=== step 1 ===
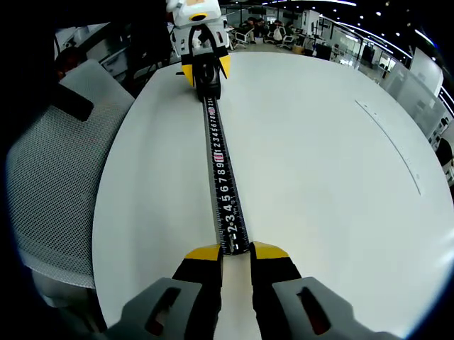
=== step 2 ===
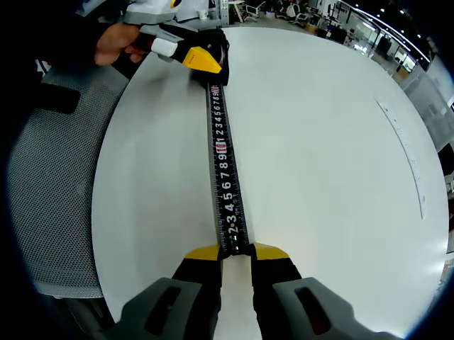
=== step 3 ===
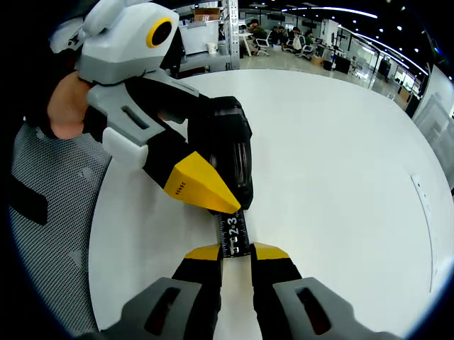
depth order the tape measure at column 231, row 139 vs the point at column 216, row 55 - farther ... the point at column 216, row 55
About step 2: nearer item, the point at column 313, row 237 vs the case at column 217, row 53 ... the point at column 313, row 237
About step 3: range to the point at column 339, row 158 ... 17.1 centimeters
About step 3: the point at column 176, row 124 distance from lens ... 22.8 centimeters
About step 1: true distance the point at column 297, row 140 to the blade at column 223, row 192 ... 12.8 centimeters
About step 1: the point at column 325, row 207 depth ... 14.1 centimeters
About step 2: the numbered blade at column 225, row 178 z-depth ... 13.0 centimeters
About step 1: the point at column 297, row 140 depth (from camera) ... 19.3 centimeters
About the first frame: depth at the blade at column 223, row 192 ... 14.2 centimeters
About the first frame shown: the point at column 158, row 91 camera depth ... 30.9 centimeters
